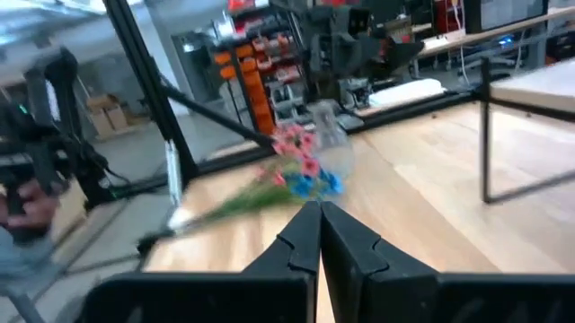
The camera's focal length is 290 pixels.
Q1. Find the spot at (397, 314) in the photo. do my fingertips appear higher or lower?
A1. higher

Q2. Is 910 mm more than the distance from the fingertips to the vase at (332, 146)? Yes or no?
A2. yes

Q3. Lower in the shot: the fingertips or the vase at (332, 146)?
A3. the fingertips

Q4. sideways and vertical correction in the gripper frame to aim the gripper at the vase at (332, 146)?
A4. 65 mm right; 96 mm down

